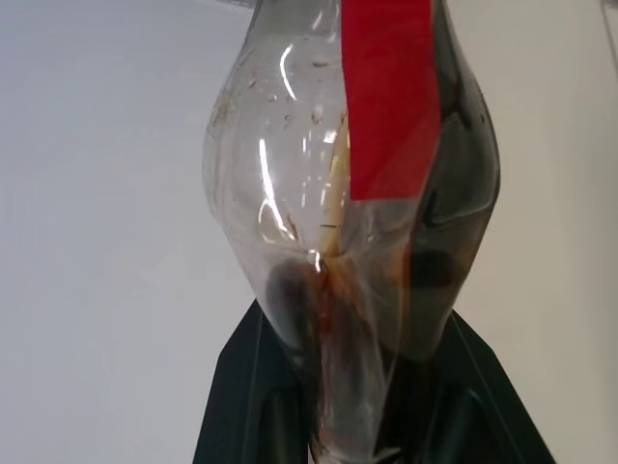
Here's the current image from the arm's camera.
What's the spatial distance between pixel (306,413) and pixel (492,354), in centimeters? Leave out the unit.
3.6

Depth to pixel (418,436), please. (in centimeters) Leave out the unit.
6.7

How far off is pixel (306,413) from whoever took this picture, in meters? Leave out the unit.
0.065

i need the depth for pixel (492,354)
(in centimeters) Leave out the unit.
6.9

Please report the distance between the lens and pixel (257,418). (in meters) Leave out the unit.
0.057

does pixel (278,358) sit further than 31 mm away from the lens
yes

